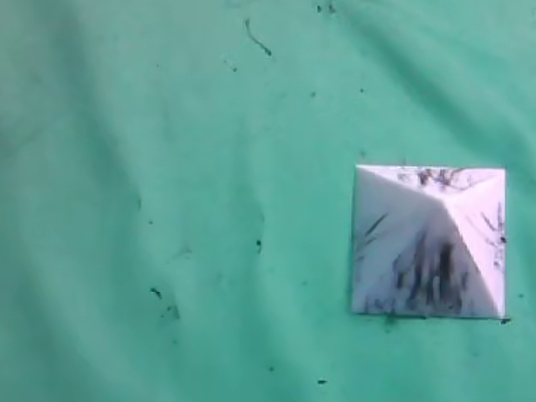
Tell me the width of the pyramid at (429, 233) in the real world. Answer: A grasp on the pyramid at (429, 233) requires a jaw opening of about 6 cm.
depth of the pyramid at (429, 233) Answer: The pyramid at (429, 233) is at a depth of 28 cm.
